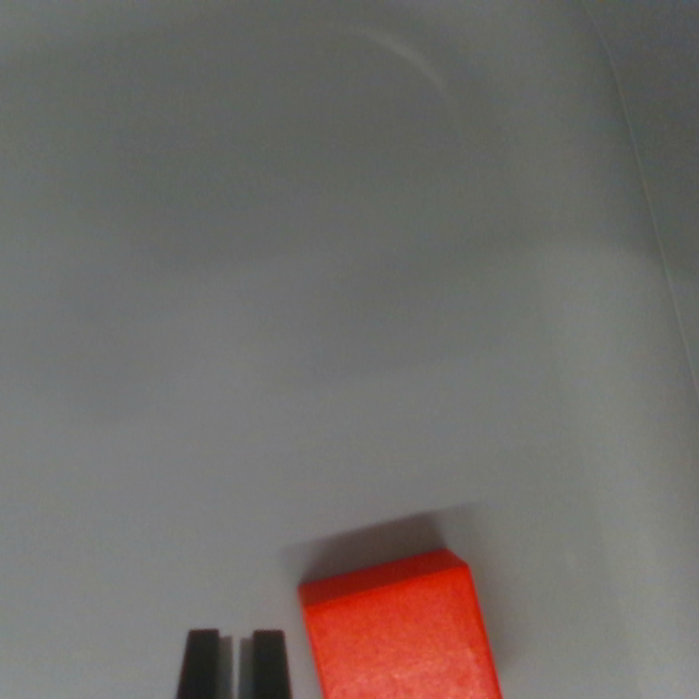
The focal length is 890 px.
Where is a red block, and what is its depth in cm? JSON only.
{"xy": [399, 628], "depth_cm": 22.9}
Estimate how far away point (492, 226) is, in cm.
24.7
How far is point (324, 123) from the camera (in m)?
0.24
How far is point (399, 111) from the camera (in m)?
0.25
